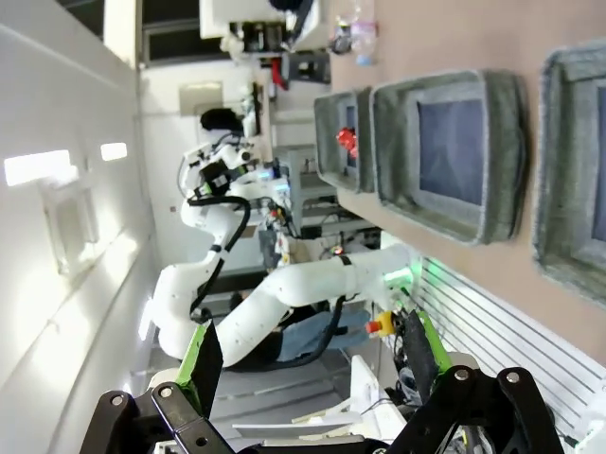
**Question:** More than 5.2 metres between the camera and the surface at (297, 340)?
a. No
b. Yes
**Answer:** a

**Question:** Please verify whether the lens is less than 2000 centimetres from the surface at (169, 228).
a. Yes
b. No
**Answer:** a

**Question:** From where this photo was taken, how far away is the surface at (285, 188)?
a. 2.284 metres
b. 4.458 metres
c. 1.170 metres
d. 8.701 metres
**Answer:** a

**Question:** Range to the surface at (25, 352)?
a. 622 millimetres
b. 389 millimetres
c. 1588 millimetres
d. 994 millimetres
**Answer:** c

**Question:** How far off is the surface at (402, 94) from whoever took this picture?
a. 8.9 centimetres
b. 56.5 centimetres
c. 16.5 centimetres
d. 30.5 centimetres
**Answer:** b

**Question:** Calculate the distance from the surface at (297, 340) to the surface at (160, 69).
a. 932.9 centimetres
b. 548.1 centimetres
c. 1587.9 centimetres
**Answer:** b

